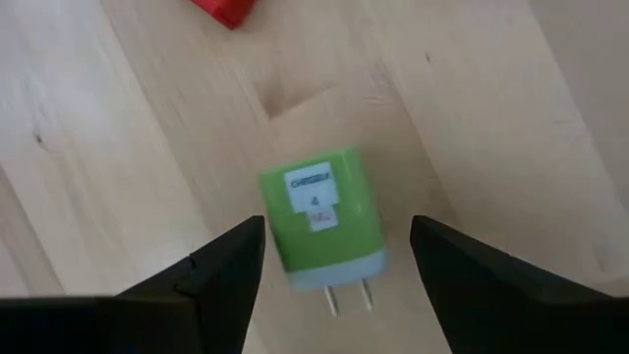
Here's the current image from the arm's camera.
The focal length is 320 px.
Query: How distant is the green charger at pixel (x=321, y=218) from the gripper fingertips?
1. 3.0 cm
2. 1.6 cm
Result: 2
